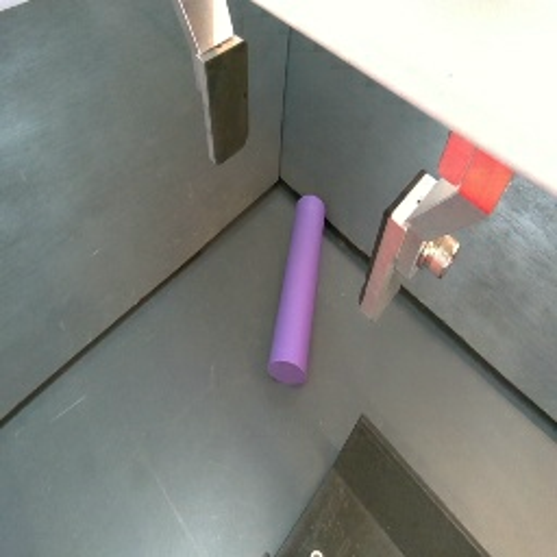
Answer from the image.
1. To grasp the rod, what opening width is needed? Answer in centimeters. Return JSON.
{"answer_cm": 3.0}
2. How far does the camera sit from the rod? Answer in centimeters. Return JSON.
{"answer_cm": 30.9}
